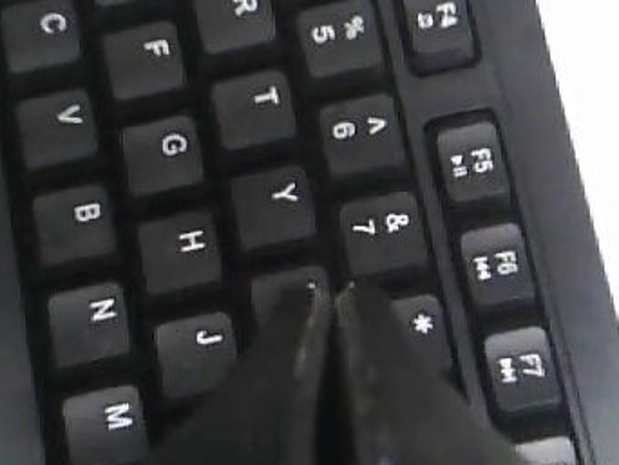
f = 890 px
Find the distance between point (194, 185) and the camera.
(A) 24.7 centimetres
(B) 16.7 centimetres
B
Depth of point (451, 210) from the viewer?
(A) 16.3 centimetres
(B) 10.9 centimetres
A
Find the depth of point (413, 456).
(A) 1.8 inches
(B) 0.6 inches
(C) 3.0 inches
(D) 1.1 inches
C
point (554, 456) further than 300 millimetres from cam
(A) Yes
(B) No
B
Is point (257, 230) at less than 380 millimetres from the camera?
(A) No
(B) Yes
B
